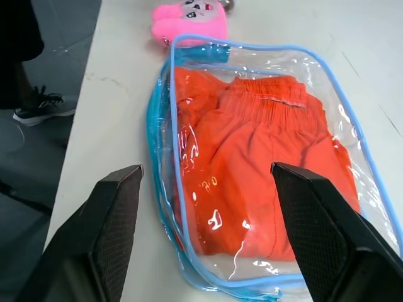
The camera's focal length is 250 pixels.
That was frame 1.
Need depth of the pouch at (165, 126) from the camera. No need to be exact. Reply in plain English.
From the look of it, the pouch at (165, 126) is 21 cm from the camera.
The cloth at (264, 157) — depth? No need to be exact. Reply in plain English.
The cloth at (264, 157) sits 21 cm from the camera.
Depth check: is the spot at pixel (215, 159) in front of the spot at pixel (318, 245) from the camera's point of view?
no
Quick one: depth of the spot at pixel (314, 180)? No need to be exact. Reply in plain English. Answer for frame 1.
The spot at pixel (314, 180) has a depth from the camera of 8 cm.
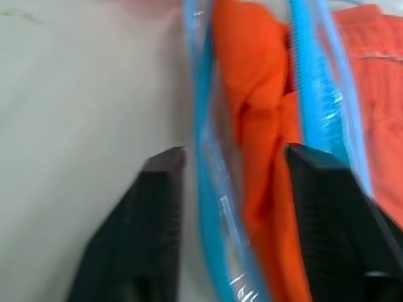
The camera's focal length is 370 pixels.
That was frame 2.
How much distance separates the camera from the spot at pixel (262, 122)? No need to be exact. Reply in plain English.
The camera sees the spot at pixel (262, 122) at a depth of 14 cm.
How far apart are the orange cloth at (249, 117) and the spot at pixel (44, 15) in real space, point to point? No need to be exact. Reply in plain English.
Measured point to point, the orange cloth at (249, 117) and the spot at pixel (44, 15) are 15 cm apart.
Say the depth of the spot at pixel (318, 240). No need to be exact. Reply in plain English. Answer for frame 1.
The z-distance from the camera to the spot at pixel (318, 240) is 7 cm.
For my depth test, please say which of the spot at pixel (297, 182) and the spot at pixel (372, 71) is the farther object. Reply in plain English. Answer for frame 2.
Given the spot at pixel (297, 182) and the spot at pixel (372, 71), the farther one from the lens is the spot at pixel (372, 71).
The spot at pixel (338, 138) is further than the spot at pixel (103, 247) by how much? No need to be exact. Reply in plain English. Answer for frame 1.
Behind the spot at pixel (103, 247), at a greater camera distance, sits the spot at pixel (338, 138), by 21 cm.
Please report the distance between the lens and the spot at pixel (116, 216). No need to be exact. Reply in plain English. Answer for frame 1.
Looking through the camera, the spot at pixel (116, 216) is about 7 cm away.
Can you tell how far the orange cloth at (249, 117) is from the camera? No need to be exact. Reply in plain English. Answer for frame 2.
From the lens, the orange cloth at (249, 117) is about 14 cm away.
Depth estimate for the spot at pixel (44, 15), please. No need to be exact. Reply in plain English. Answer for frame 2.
The spot at pixel (44, 15) has a depth from the camera of 22 cm.
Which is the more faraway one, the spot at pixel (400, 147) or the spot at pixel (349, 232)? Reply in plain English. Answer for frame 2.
Ranking the spot at pixel (400, 147) and the spot at pixel (349, 232) by depth, the farther comes out as the spot at pixel (400, 147).
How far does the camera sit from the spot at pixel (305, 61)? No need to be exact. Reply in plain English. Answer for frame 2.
The spot at pixel (305, 61) has a depth from the camera of 13 cm.
